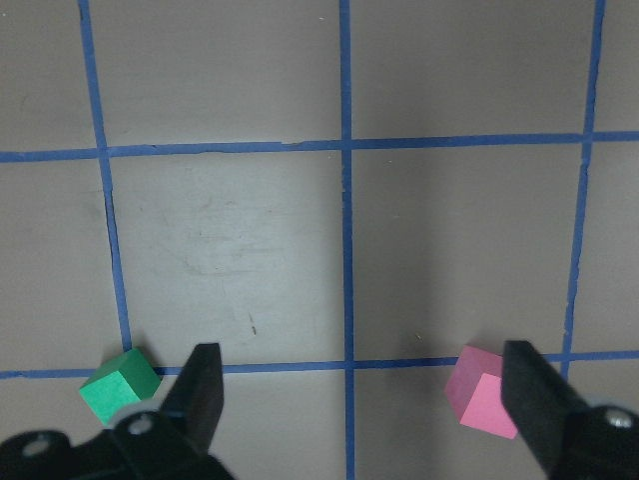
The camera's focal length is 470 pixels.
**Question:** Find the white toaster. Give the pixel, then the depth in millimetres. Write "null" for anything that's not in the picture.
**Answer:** null

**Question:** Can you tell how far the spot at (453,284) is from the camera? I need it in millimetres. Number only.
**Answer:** 491

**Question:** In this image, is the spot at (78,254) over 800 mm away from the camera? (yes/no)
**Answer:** No.

